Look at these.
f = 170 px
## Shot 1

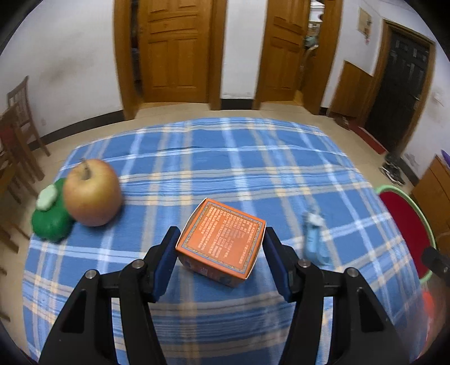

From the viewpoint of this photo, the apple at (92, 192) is 12.3 cm away.
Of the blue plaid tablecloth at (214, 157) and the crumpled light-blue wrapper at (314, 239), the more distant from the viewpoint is the blue plaid tablecloth.
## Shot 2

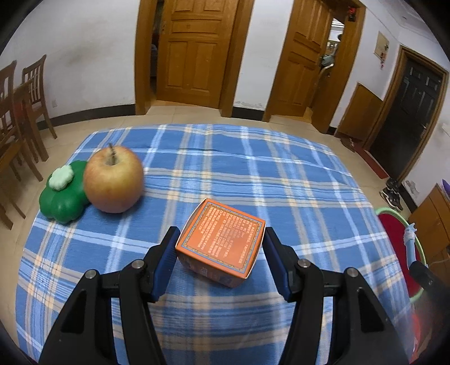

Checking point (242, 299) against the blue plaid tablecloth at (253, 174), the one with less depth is point (242, 299).
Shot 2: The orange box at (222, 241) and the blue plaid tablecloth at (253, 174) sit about 15.2 cm from each other.
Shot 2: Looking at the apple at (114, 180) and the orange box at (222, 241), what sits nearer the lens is the orange box.
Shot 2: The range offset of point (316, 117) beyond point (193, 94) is 33.3 cm.
